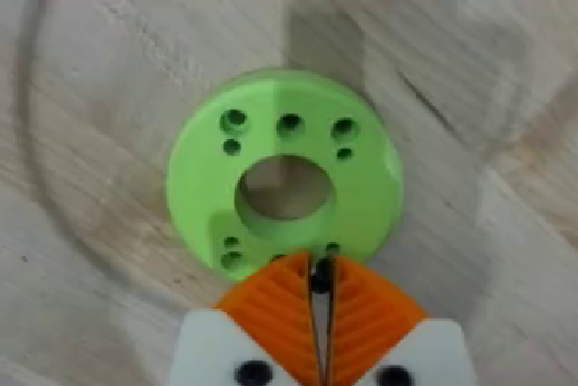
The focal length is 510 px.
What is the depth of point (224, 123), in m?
0.18
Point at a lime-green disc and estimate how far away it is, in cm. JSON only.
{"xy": [282, 112], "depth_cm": 17.2}
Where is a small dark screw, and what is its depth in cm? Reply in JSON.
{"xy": [254, 375], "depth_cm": 14.4}
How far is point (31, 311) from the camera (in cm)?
24.0
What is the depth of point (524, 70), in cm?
18.8
